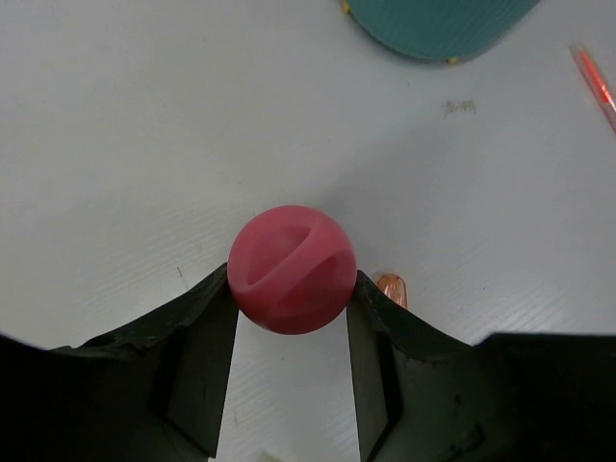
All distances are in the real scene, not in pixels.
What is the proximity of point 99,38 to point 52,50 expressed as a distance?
0.109 feet

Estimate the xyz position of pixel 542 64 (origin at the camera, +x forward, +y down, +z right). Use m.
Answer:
(0.296, -0.134, 0.185)

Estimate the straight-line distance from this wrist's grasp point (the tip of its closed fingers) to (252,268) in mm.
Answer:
27

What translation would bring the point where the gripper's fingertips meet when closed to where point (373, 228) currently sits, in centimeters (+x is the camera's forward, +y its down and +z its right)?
(12.3, -2.1, 5.3)

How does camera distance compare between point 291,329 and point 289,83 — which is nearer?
point 291,329

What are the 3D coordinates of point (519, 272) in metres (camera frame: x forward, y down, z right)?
(0.279, 0.029, 0.157)

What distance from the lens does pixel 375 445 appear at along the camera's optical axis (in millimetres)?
85

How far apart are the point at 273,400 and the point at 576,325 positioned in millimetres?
229

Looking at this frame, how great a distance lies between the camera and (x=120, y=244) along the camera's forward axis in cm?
25.6

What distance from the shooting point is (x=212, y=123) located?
0.268m

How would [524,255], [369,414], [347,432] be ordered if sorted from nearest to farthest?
1. [369,414]
2. [347,432]
3. [524,255]

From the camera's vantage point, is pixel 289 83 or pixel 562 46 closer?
pixel 289 83

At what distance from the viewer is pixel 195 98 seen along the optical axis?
269mm

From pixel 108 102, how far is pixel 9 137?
0.069 m

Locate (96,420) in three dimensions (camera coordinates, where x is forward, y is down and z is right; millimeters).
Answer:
(55, 27, -31)

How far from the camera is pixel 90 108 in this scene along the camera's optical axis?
0.859 feet

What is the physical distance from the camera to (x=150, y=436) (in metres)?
0.069

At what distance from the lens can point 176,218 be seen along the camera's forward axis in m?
0.261

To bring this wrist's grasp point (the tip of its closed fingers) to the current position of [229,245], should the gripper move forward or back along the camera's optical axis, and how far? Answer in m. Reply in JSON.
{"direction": "forward", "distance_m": 0.113}

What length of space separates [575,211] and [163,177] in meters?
0.308

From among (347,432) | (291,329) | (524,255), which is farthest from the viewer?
(524,255)

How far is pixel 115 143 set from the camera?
261 mm

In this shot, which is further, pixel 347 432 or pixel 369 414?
pixel 347 432

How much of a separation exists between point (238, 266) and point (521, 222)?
0.241 m

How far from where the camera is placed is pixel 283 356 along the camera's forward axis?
25.9 cm

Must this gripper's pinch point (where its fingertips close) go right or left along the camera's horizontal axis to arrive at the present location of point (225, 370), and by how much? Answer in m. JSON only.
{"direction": "left", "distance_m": 0.021}

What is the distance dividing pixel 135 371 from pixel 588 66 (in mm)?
380
